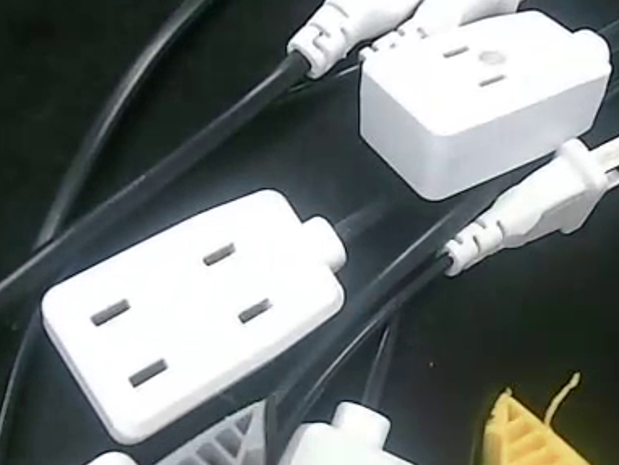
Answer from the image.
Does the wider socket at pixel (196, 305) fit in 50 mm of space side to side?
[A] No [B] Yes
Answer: [B] Yes
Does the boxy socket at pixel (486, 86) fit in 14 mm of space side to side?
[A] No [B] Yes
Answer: [A] No
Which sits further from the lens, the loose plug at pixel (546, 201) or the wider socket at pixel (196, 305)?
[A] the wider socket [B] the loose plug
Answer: [B] the loose plug
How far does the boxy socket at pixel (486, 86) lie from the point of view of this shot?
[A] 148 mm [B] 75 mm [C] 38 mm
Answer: [A] 148 mm
